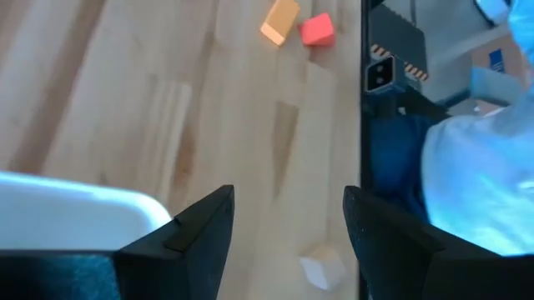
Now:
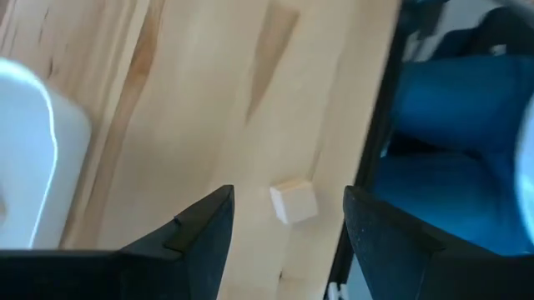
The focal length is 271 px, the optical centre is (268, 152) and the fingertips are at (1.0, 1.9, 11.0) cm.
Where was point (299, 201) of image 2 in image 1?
[333, 266]
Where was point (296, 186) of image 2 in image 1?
[326, 253]
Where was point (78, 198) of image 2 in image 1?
out of view
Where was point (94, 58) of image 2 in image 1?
[143, 163]
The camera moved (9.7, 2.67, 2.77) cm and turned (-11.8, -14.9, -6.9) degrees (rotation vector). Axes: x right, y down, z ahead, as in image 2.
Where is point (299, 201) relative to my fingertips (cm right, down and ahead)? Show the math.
In image 1: (333, 266)
Lens distortion: small
Corrected for the turn = (333, 266) rotated by (11.8, 14.9, 6.9) degrees = (395, 223)
Parallax in x = 395 - 299 = 96 px
Pixels from centre = 395 - 268 = 127 px
Depth = (focal length * move right - pixels from centre * move ahead) / parallax = (271 * 9.7 - 127 * 2.77) / 96 = (2628.7 - 351.79) / 96 = 2276.91 / 96 = 23.7 cm
Right of the camera = (x - centre x) * depth / focal length = (299 - 268) * 23.7 / 271 = 2.7 cm
Down from the camera = (y - centre y) * depth / focal length = (201 - 152) * 23.7 / 271 = 4.3 cm
From the fingertips = (right, down, depth) - fingertips = (2.7, 4.3, 23.7) - (1.0, 1.9, 11.0) = (1.7, 2.4, 12.7) cm
Is that point where the fingertips would close? no
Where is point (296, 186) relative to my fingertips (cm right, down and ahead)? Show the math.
In image 1: (326, 253)
Lens distortion: small
Corrected for the turn = (326, 253) rotated by (11.8, 14.9, 6.9) degrees = (390, 210)
Parallax in x = 390 - 296 = 94 px
Pixels from centre = 390 - 268 = 122 px
Depth = (focal length * move right - pixels from centre * move ahead) / parallax = (271 * 9.7 - 122 * 2.77) / 94 = (2628.7 - 337.94) / 94 = 2290.76 / 94 = 24.4 cm
Right of the camera = (x - centre x) * depth / focal length = (296 - 268) * 24.4 / 271 = 2.5 cm
Down from the camera = (y - centre y) * depth / focal length = (186 - 152) * 24.4 / 271 = 3.1 cm
From the fingertips = (right, down, depth) - fingertips = (2.5, 3.1, 24.4) - (1.0, 1.9, 11.0) = (1.5, 1.2, 13.4) cm
Is that point where the fingertips would close? no
